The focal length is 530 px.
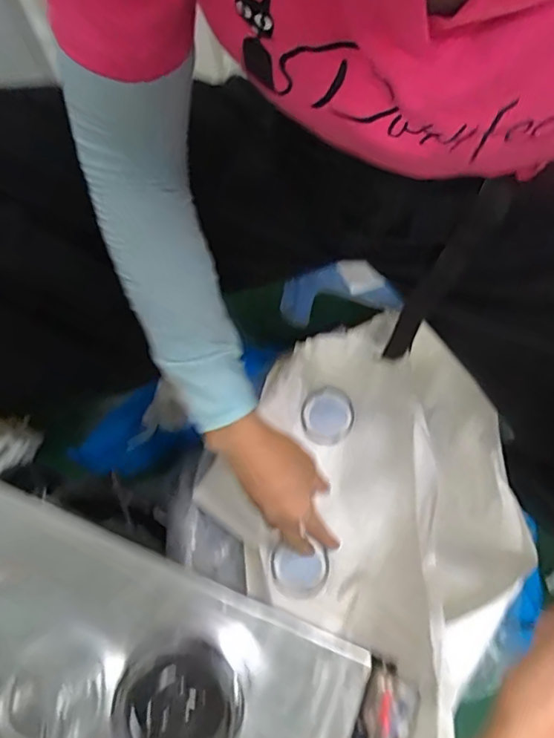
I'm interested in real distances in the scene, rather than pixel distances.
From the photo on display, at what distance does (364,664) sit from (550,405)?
0.874 ft

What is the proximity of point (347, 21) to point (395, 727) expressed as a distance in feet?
1.163

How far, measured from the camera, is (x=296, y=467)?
42.5 centimetres

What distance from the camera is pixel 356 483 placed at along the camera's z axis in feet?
2.084

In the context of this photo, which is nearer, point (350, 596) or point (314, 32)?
point (314, 32)

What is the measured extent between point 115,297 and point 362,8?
0.494 meters

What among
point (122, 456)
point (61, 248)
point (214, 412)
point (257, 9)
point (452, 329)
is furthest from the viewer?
point (122, 456)

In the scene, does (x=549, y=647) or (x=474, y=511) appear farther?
(x=474, y=511)

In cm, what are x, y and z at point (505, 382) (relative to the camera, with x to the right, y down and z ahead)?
(20.8, 1.3, 48.0)

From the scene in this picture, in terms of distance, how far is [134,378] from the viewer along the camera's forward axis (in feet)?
2.347

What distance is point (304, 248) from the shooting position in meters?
0.477

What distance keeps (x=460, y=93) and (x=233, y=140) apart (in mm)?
237

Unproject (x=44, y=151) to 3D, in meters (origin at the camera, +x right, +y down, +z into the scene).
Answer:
(-0.225, -0.211, 0.511)

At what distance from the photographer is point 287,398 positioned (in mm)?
601

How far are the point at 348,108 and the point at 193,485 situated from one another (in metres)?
0.429

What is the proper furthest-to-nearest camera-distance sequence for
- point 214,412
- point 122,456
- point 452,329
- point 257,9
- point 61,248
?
point 122,456, point 61,248, point 452,329, point 214,412, point 257,9

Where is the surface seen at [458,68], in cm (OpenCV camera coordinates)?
(7.8, -12.9, 22.6)

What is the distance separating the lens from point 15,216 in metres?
0.492

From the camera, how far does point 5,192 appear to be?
47.5 cm

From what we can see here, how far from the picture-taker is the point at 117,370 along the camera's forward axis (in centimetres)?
69.2

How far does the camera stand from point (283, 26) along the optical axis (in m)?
0.239

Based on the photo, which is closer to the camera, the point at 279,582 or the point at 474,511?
the point at 474,511

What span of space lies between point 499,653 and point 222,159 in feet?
1.726
